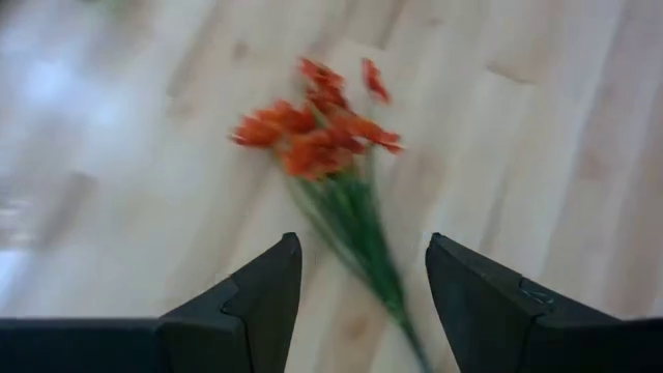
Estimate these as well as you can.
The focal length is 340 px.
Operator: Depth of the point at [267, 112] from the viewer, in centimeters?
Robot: 26.3 centimeters
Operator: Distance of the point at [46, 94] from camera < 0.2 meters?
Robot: Nope
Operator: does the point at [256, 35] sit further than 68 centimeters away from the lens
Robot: Nope
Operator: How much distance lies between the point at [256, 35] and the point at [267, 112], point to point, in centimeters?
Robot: 10.1 centimeters
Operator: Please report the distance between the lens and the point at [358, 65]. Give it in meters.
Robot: 0.299 meters
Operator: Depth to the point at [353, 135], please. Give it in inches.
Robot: 9.2 inches
